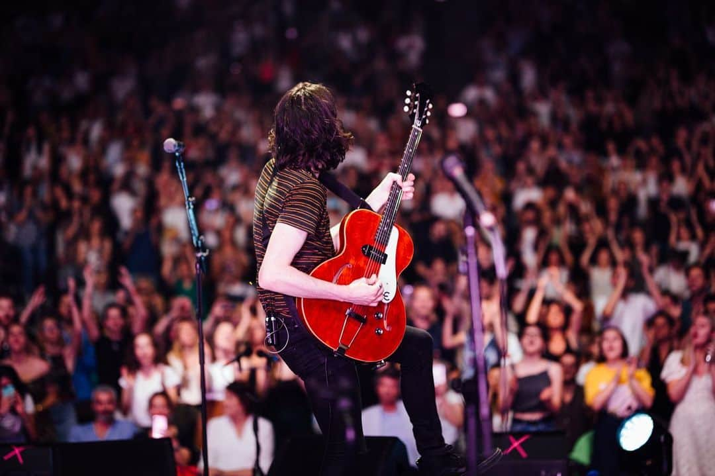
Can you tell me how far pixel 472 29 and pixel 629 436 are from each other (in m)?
10.1

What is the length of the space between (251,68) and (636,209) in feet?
22.1

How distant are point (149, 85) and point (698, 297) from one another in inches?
366

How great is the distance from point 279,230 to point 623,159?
813 centimetres

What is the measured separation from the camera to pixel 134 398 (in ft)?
22.3

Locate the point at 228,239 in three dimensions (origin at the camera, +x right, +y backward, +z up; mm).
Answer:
(-1425, -9672, -22)

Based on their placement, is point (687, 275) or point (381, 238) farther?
point (687, 275)

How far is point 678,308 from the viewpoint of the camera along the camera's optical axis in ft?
25.4

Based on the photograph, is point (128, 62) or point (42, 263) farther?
point (128, 62)

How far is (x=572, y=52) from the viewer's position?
13711 mm

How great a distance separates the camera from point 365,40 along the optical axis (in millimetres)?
14422

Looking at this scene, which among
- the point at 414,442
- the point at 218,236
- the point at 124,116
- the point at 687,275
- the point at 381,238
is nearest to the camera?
the point at 381,238

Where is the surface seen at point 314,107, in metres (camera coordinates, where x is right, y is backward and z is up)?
(-0.17, -3.46, 0.52)

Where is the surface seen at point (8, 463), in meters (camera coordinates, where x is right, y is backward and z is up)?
(-1.93, -4.84, -1.25)

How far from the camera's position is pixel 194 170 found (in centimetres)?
1121

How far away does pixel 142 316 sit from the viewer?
7852 mm

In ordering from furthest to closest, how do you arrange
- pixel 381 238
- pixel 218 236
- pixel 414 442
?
pixel 218 236, pixel 414 442, pixel 381 238

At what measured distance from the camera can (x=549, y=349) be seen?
6.95 meters

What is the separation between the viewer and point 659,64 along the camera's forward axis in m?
12.8

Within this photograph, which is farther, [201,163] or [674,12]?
[674,12]

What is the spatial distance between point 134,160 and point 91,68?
10.8ft

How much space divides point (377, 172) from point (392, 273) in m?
7.07

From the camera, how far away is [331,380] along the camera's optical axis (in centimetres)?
343
